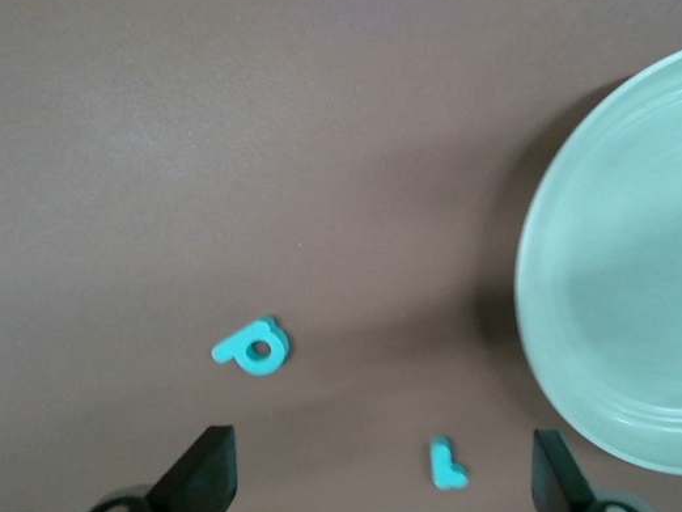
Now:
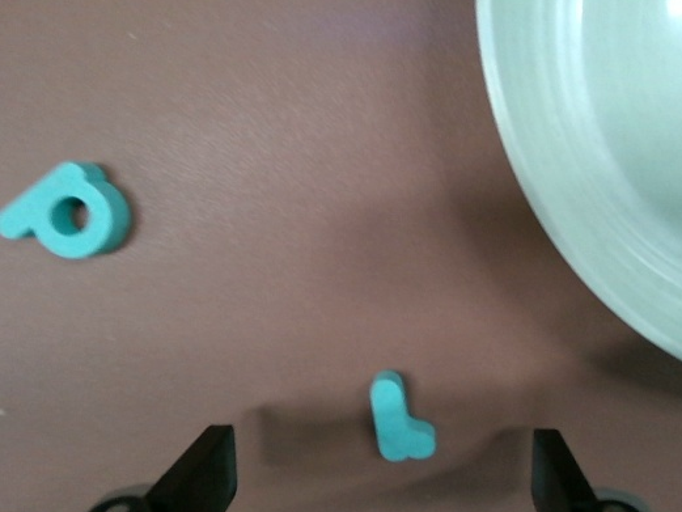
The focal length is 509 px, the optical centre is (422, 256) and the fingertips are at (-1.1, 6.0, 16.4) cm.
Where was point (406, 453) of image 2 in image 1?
[450, 485]
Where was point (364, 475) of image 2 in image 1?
[422, 496]
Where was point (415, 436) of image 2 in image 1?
[456, 475]
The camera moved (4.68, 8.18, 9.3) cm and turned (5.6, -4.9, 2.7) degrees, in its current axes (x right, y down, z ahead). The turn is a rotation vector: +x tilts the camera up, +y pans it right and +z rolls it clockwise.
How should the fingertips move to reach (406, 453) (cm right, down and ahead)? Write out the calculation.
In image 1: (450, 485)
Lens distortion: small
With the camera's turn undone = (450, 485) rotated by (-5.6, 4.9, -2.7) degrees = (509, 548)
Disparity in x = 509 - 406 = 103 px
Pixels from centre = 509 - 422 = 87 px
Depth = (focal length * move right - pixels from centre * move ahead) / disparity = (509 * 4.68 - 87 * 9.3) / 103 = (2382.12 - 809.1) / 103 = 1573.02 / 103 = 15.3 cm
Right of the camera = (x - centre x) * depth / focal length = (406 - 422) * 15.3 / 509 = -0.5 cm
Down from the camera = (y - centre y) * depth / focal length = (453 - 256) * 15.3 / 509 = 5.9 cm
From the fingertips = (right, down, depth) - fingertips = (-0.5, 5.9, 15.3) - (-1.1, 6.0, 16.4) = (0.6, -0.1, -1.1) cm
Between the fingers? yes
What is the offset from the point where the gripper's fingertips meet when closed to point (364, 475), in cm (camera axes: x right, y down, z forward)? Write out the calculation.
In image 1: (422, 496)
Lens distortion: small
With the camera's turn undone = (422, 496) rotated by (-5.6, 4.9, -2.7) degrees = (480, 560)
Disparity in x = 480 - 364 = 116 px
Pixels from centre = 480 - 422 = 58 px
Depth = (focal length * move right - pixels from centre * move ahead) / disparity = (509 * 4.68 - 58 * 9.3) / 116 = (2382.12 - 539.4) / 116 = 1842.72 / 116 = 15.9 cm
Right of the camera = (x - centre x) * depth / focal length = (364 - 422) * 15.9 / 509 = -1.8 cm
Down from the camera = (y - centre y) * depth / focal length = (475 - 256) * 15.9 / 509 = 6.8 cm
From the fingertips = (right, down, depth) - fingertips = (-1.8, 6.8, 15.9) - (-1.1, 6.0, 16.4) = (-0.7, 0.8, -0.5) cm
Between the fingers? yes
